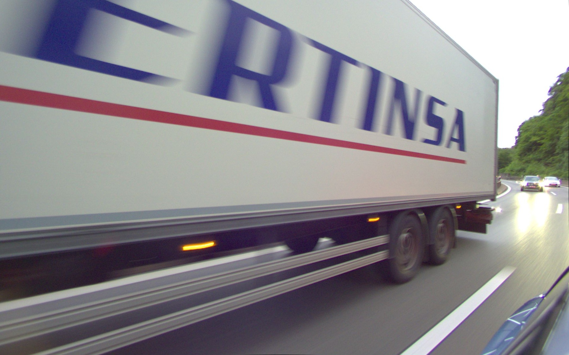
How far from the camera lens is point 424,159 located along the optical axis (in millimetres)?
4449

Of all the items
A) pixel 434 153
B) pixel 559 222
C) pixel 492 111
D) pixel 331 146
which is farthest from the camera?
pixel 559 222

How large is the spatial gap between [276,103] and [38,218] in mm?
1766

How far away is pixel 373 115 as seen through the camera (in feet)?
11.5

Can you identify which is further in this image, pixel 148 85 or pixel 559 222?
pixel 559 222

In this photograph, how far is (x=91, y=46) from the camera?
159cm

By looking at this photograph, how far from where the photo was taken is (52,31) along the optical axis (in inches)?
58.3

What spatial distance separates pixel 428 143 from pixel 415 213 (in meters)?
1.13

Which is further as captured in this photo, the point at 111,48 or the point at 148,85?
the point at 148,85

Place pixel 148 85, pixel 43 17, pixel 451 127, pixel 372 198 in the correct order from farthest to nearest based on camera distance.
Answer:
pixel 451 127 → pixel 372 198 → pixel 148 85 → pixel 43 17

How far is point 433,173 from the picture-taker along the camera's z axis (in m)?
4.64

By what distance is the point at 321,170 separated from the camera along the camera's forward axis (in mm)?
2937

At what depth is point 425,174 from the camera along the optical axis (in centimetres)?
444

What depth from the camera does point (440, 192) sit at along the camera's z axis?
4793 millimetres

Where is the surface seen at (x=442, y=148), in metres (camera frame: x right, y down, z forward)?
(2.67, -0.41, 4.86)

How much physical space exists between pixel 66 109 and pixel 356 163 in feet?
8.74

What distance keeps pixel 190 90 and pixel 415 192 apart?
328cm

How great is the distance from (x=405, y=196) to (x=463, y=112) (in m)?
2.69

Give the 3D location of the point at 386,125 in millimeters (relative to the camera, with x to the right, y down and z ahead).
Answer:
(1317, -589, 3683)

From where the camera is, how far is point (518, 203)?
16733mm

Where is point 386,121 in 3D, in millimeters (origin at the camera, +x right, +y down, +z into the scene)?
(1338, -640, 3705)

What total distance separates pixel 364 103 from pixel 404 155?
107 centimetres

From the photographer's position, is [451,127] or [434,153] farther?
[451,127]
